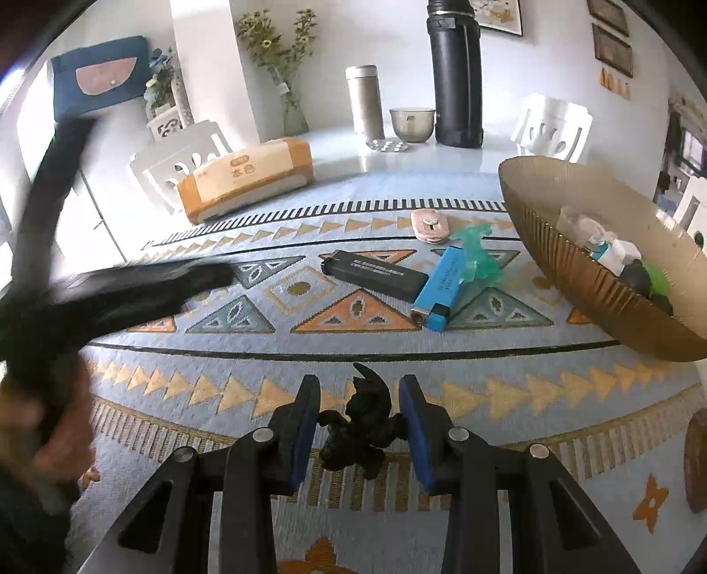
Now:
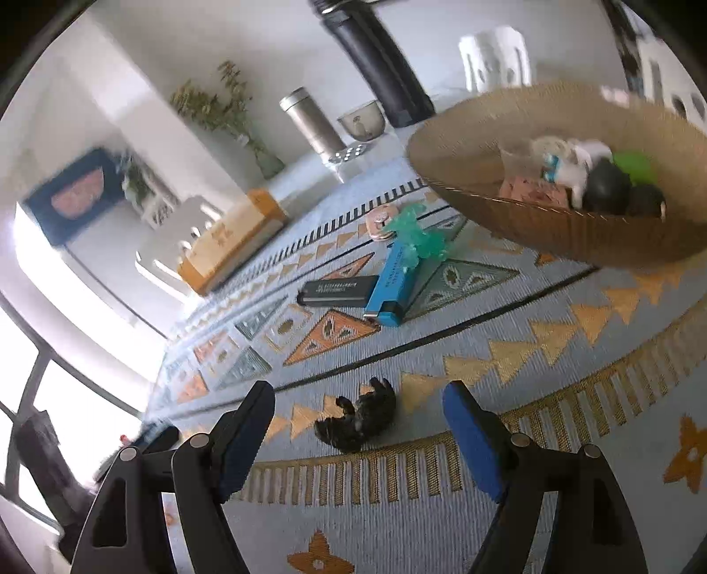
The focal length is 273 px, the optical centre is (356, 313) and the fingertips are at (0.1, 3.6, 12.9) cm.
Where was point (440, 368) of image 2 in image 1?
[483, 386]
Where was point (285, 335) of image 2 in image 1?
[297, 297]
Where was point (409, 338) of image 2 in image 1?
[453, 348]
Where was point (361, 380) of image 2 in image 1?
[396, 376]
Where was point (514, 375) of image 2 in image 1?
[544, 410]
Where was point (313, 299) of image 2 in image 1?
[346, 271]
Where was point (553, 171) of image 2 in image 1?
[600, 251]
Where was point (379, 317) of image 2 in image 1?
[429, 316]
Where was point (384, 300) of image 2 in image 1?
[436, 302]
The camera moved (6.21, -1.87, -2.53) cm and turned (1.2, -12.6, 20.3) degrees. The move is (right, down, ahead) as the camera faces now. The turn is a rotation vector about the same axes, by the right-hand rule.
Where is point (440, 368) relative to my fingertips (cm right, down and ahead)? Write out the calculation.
Match in image 1: (483, 386)
Lens distortion: too large to triangulate
Estimated depth ≈ 14.2 cm
Right of the camera ≈ 4.6 cm
Down from the camera ≈ 3.0 cm
From the fingertips = (right, down, depth) - fingertips = (4.6, 3.0, 14.2) - (0.1, 3.6, 12.9) = (4.5, -0.6, 1.3) cm
Between the fingers? maybe
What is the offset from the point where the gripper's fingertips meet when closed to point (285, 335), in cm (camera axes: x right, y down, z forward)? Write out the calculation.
Match in image 1: (297, 297)
Lens distortion: small
Corrected for the turn = (297, 297) rotated by (-1.2, 12.6, -20.3) degrees = (356, 313)
Parallax in x = 356 - 285 = 71 px
Pixels from centre = 356 - 356 = 0 px
Depth = (focal length · move right - pixels from centre · move ahead) / parallax = (273 · 6.21 - 0 · (-2.53)) / 71 = (1695.33 - 0) / 71 = 1695.33 / 71 = 23.9 cm
Right of the camera ≈ -6.4 cm
Down from the camera ≈ 2.0 cm
From the fingertips = (right, down, depth) - fingertips = (-6.4, 2.0, 23.9) - (0.1, 3.6, 12.9) = (-6.5, -1.6, 11.0) cm
Between the fingers? no
